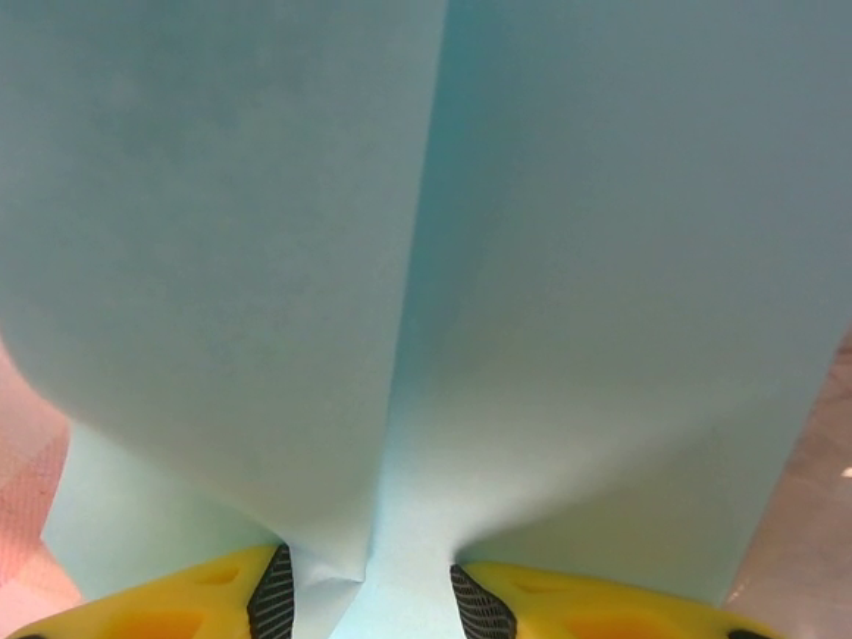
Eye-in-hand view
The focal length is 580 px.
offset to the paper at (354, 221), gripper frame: 0.4 cm left; 5.7 cm up; 0.4 cm back
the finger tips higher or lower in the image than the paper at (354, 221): lower
